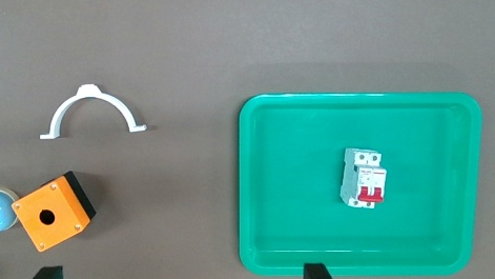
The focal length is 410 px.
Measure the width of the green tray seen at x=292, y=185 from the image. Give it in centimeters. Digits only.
33.1

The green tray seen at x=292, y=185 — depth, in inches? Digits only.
23.6

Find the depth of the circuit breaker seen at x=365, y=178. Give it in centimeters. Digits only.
52.9

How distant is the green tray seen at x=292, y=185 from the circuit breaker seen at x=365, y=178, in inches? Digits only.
4.3

